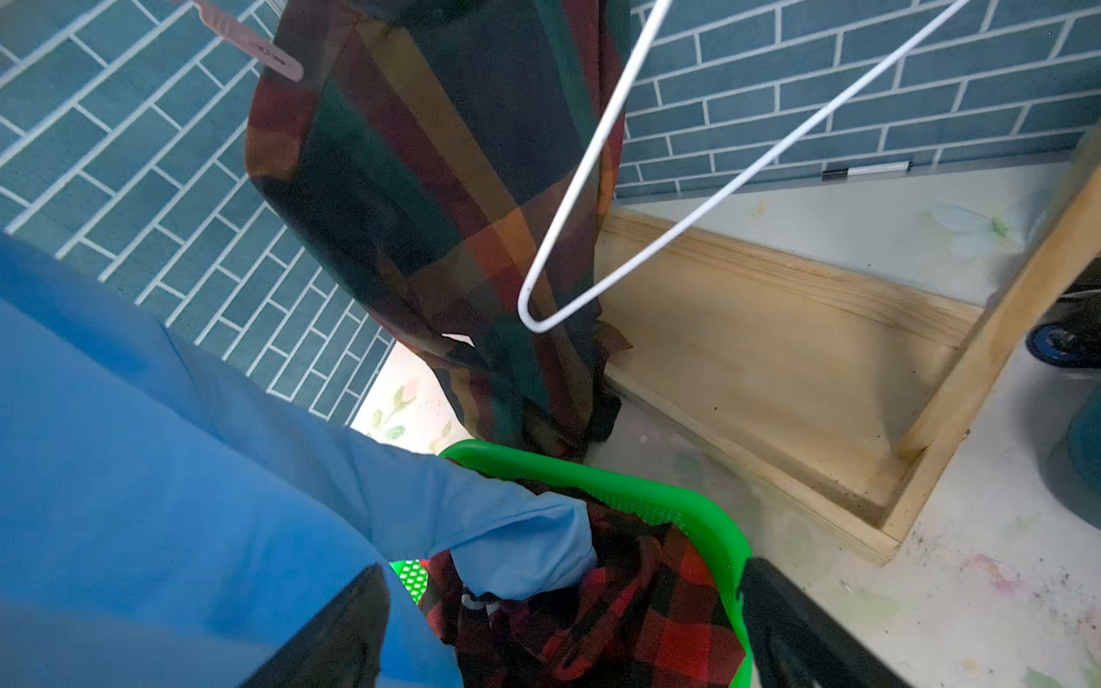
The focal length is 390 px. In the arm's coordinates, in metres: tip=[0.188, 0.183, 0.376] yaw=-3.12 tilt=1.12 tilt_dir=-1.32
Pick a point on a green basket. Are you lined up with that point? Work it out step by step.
Green basket: pixel (715, 531)
Spot straight below the gripper: (706, 623)
Offset right in the image ≈ 0.018 m
Offset up in the image ≈ 0.062 m
Image right, in the arm's axes = (cos(yaw), sin(yaw)) = (cos(-3.12), sin(-3.12)) = (-1.000, -0.022)
Image up, in the arm's axes = (-sin(yaw), cos(yaw)) = (0.022, -1.000)
Move = offset right × image right + offset up × image up = 0.018 × (-1.000, -0.022) + 0.062 × (0.022, -1.000) = (-0.017, -0.062) m
New position = tip + move = (0.188, 0.183) + (-0.017, -0.062) = (0.171, 0.121) m
Distance to move = √((-0.017)² + (-0.062)²) = 0.064 m
Lined up (within 0.02 m)? 0.064 ≥ 0.02, so no
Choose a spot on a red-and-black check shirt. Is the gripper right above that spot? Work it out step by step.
Red-and-black check shirt: pixel (655, 625)
Spot straight below the gripper: (706, 623)
Offset right in the image ≈ -0.037 m
Offset up in the image ≈ -0.001 m
Image right, in the arm's axes = (cos(yaw), sin(yaw)) = (cos(-3.12), sin(-3.12)) = (-1.000, -0.022)
Image up, in the arm's axes = (-sin(yaw), cos(yaw)) = (0.022, -1.000)
Move = offset right × image right + offset up × image up = -0.037 × (-1.000, -0.022) + (-0.001) × (0.022, -1.000) = (0.037, 0.002) m
New position = tip + move = (0.188, 0.183) + (0.037, 0.002) = (0.225, 0.185) m
Distance to move = √(0.037² + 0.002²) = 0.037 m
Lined up (within 0.02 m)? 0.037 ≥ 0.02, so no
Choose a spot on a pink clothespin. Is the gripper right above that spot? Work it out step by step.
Pink clothespin: pixel (256, 43)
Spot straight below the gripper: (706, 623)
Offset right in the image ≈ -0.194 m
Offset up in the image ≈ 0.309 m
Image right, in the arm's axes = (cos(yaw), sin(yaw)) = (cos(-3.12), sin(-3.12)) = (-1.000, -0.022)
Image up, in the arm's axes = (-sin(yaw), cos(yaw)) = (0.022, -1.000)
Move = offset right × image right + offset up × image up = -0.194 × (-1.000, -0.022) + 0.309 × (0.022, -1.000) = (0.201, -0.305) m
New position = tip + move = (0.188, 0.183) + (0.201, -0.305) = (0.389, -0.122) m
Distance to move = √(0.201² + (-0.305)²) = 0.365 m
Lined up (within 0.02 m)? 0.365 ≥ 0.02, so no
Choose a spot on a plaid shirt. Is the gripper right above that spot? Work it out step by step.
Plaid shirt: pixel (428, 207)
Spot straight below the gripper: (706, 623)
Offset right in the image ≈ -0.174 m
Offset up in the image ≈ 0.319 m
Image right, in the arm's axes = (cos(yaw), sin(yaw)) = (cos(-3.12), sin(-3.12)) = (-1.000, -0.022)
Image up, in the arm's axes = (-sin(yaw), cos(yaw)) = (0.022, -1.000)
Move = offset right × image right + offset up × image up = -0.174 × (-1.000, -0.022) + 0.319 × (0.022, -1.000) = (0.181, -0.315) m
New position = tip + move = (0.188, 0.183) + (0.181, -0.315) = (0.369, -0.132) m
Distance to move = √(0.181² + (-0.315)²) = 0.363 m
Lined up (within 0.02 m)? 0.363 ≥ 0.02, so no
